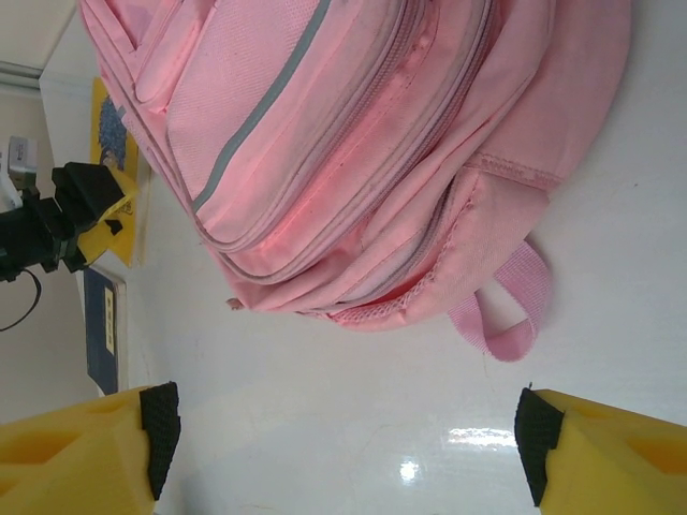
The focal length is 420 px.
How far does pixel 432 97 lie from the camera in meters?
0.179

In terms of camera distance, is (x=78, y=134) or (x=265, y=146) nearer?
(x=265, y=146)

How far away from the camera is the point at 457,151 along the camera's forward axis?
17.0 cm

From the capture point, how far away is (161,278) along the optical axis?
49.1 centimetres

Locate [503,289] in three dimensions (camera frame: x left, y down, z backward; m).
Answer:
(-0.090, 0.018, -0.230)

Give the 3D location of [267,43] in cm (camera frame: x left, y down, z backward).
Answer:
(4.1, -11.9, -23.5)

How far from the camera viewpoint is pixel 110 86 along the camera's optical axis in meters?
0.374

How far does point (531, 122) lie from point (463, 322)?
0.390ft

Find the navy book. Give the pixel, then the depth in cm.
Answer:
(105, 328), 59.5 cm

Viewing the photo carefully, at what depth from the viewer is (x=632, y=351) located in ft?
0.647

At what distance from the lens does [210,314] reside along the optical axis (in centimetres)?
43.0

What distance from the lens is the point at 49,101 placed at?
0.681 meters

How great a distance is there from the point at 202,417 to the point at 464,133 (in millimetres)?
424

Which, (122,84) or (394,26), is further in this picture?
(122,84)

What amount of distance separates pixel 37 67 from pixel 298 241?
0.755 metres

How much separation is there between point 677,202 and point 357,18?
0.162m

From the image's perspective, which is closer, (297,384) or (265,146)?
(265,146)

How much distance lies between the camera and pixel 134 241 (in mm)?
523
